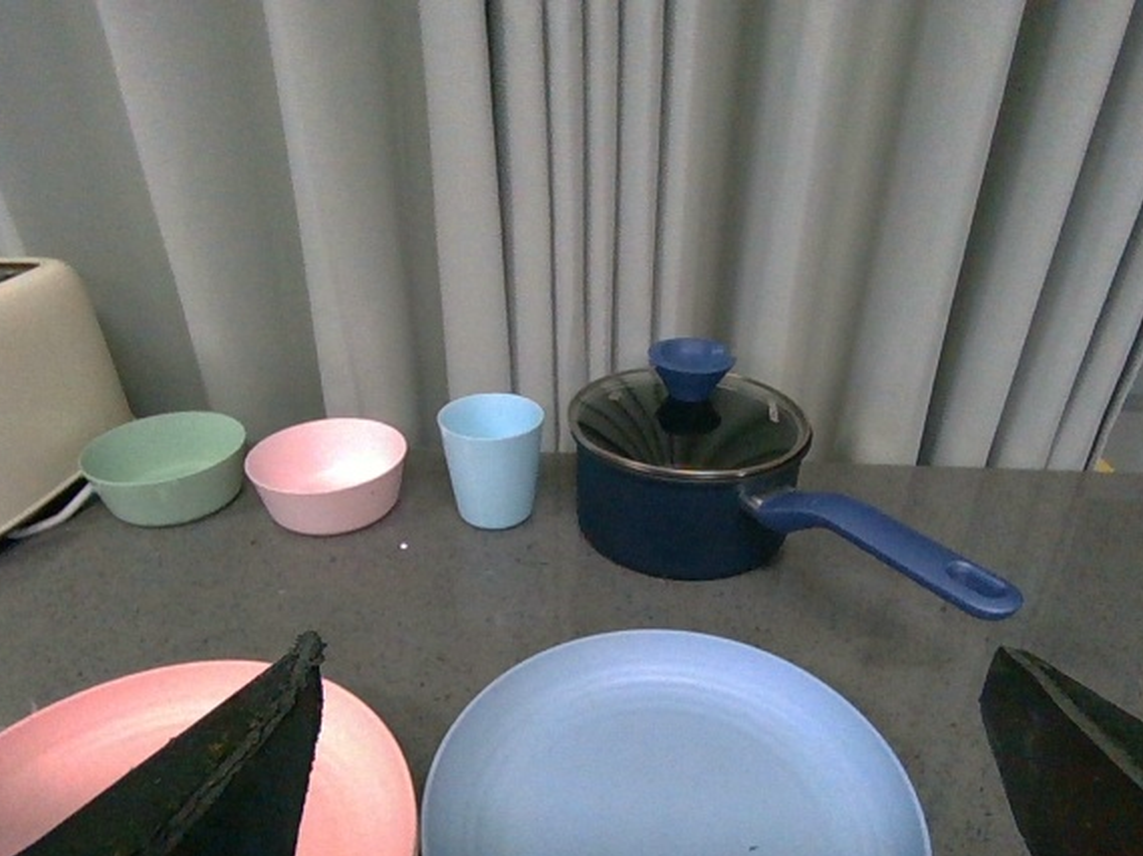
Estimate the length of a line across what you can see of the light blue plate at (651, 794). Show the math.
True span ~ 21.9 cm
Edges: (424, 797), (915, 797)
Apparent span = 915 - 424 = 491 px
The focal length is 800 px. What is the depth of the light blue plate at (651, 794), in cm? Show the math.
Distance from the camera = focal length * true span / apparent span = 800 * 21.9 / 491 = 35.7 cm
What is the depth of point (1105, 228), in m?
0.572
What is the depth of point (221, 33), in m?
0.562
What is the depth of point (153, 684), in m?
0.404
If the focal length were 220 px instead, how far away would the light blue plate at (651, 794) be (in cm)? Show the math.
Distance from the camera = focal length * true span / apparent span = 220 * 21.9 / 491 = 9.8 cm
